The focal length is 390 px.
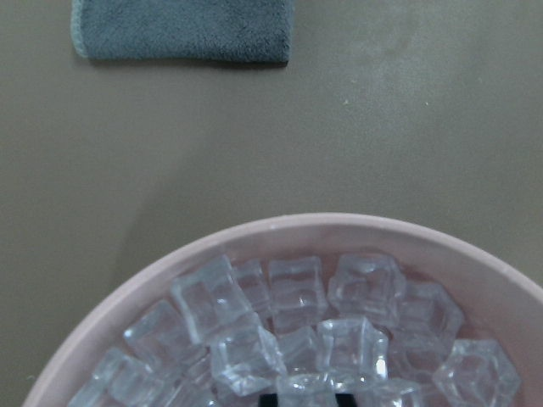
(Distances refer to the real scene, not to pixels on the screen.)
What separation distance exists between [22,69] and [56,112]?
0.113 ft

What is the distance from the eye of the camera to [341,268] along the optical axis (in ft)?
0.575

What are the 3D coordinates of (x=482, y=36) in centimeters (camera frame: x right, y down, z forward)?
(12.5, -9.9, 23.4)

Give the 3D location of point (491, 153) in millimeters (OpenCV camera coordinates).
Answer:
(126, -28, 226)

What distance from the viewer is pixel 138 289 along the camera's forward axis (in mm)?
160

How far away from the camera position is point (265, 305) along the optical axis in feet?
0.548

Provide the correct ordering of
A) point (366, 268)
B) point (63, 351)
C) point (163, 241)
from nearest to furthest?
point (63, 351) < point (366, 268) < point (163, 241)

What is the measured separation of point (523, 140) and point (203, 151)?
0.608ft

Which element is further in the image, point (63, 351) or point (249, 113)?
point (249, 113)

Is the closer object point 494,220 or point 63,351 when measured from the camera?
point 63,351

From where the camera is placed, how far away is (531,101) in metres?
0.229

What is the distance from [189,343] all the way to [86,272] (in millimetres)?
94

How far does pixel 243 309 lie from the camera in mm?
162

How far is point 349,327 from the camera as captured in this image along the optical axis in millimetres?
164

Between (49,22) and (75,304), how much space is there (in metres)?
0.167

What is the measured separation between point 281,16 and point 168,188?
11.6 cm

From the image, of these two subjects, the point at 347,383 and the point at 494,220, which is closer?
the point at 347,383

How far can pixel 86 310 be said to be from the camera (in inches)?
8.45

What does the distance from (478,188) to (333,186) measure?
8.2 centimetres

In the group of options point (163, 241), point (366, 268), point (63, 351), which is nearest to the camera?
point (63, 351)

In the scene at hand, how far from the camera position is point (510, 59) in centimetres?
23.2

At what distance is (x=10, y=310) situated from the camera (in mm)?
214

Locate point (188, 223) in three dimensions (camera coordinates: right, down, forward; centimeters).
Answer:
(-4.7, 1.2, 22.0)
